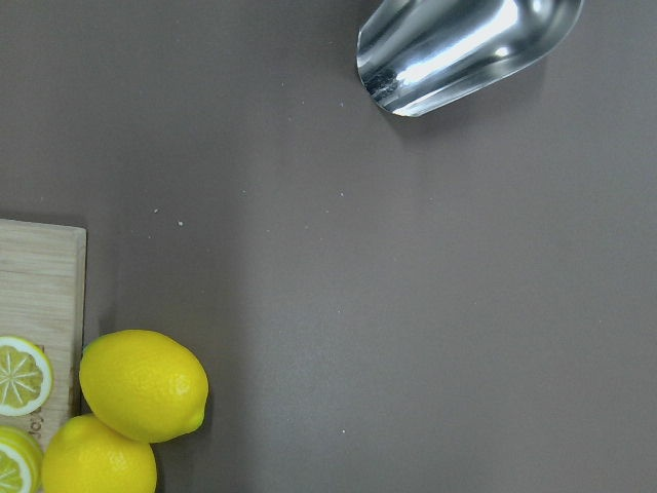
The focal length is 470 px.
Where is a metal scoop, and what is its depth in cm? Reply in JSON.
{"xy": [427, 51], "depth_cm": 31.4}
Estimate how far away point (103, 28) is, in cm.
32.9
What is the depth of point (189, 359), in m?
0.324
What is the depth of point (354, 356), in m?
0.361
